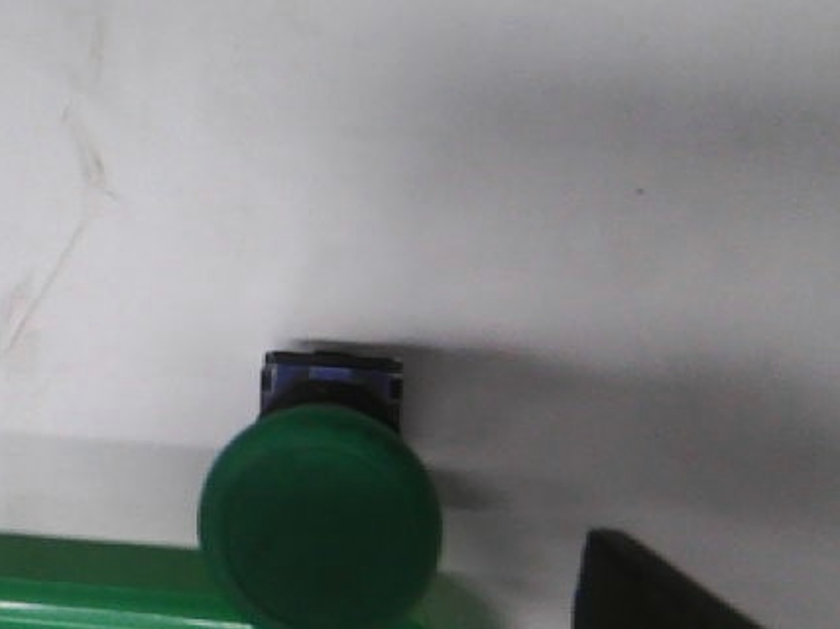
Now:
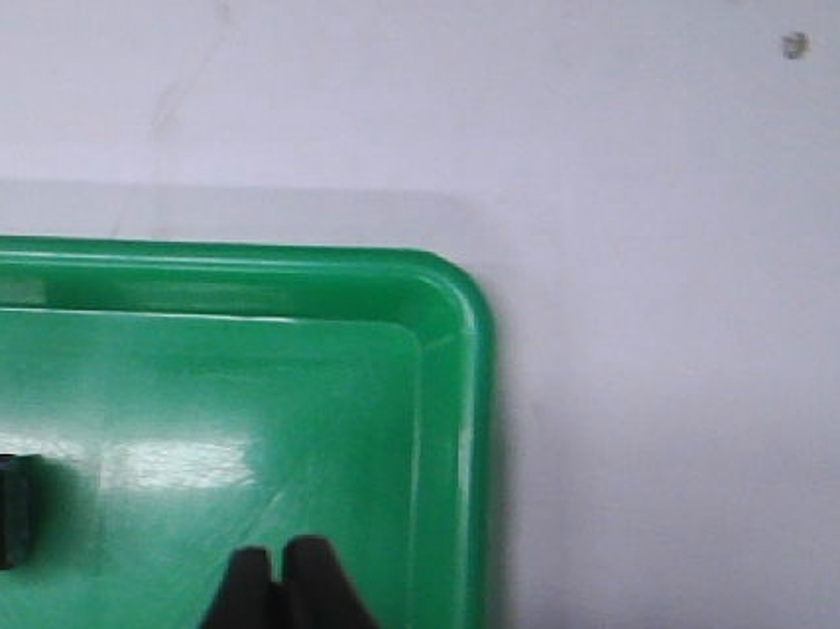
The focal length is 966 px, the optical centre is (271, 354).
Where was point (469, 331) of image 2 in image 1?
out of view
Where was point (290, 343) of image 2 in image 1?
out of view
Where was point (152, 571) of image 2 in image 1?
out of view
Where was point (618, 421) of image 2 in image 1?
out of view
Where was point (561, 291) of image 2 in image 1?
hidden
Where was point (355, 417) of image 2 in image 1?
out of view
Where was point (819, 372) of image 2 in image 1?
out of view
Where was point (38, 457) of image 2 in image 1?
out of view
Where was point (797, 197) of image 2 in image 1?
out of view
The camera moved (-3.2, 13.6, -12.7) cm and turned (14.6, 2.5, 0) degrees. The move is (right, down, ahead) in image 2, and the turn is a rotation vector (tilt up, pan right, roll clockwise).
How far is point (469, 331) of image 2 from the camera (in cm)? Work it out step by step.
In image 1: out of view, so can't triangulate
Depth ≈ 30.6 cm
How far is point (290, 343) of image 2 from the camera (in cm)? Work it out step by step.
In image 1: out of view, so can't triangulate
Depth ≈ 33.3 cm
